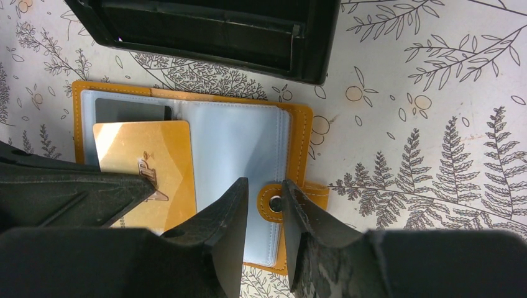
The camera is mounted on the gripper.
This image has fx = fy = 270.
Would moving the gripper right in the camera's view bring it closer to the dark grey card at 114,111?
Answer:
no
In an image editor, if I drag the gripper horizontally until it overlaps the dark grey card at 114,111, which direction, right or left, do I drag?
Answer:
left
